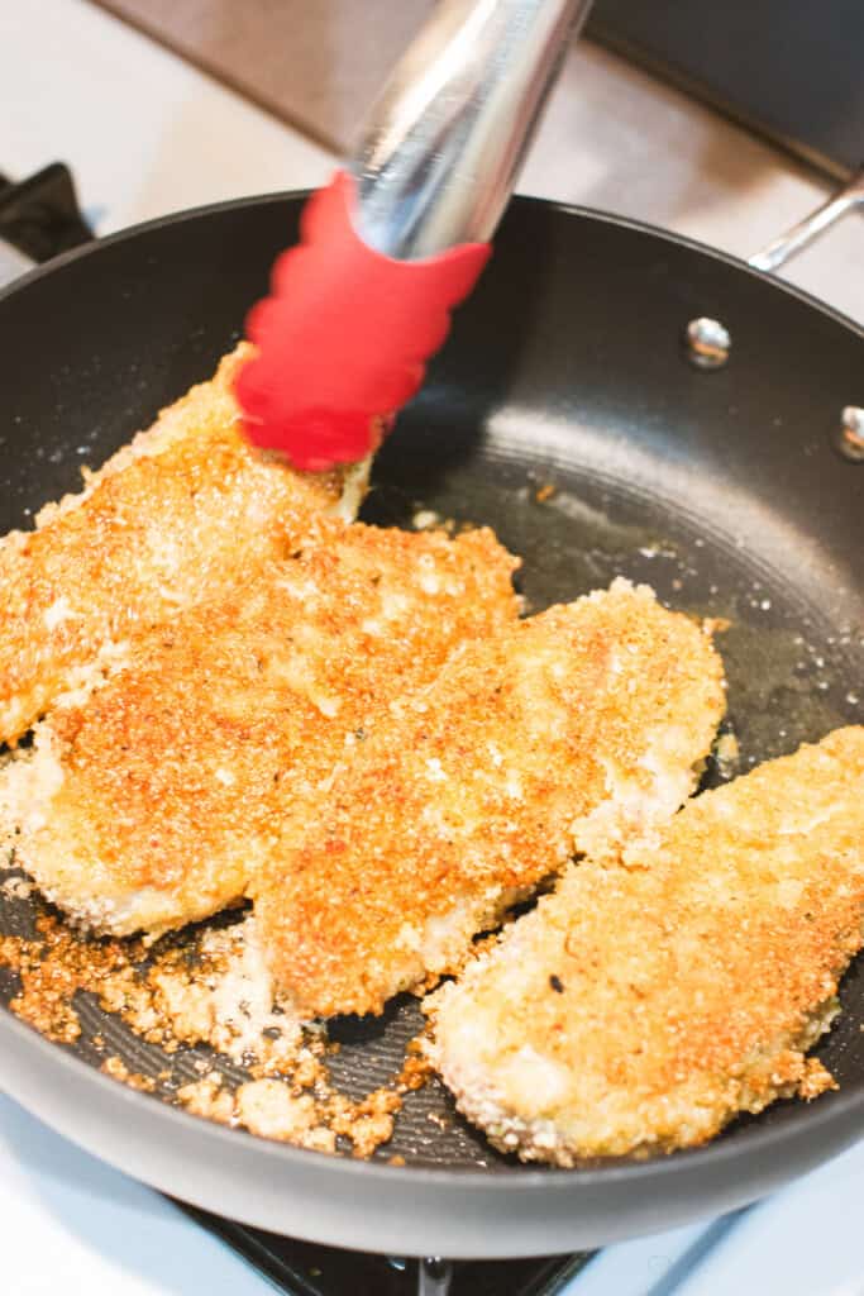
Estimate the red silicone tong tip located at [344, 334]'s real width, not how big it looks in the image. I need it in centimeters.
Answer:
about 5.5 cm
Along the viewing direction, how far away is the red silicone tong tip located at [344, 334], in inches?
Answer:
about 19.8 in
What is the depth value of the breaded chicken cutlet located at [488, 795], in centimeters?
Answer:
about 49.9 cm
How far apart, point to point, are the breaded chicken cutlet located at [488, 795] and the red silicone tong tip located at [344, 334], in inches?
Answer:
about 4.7 in
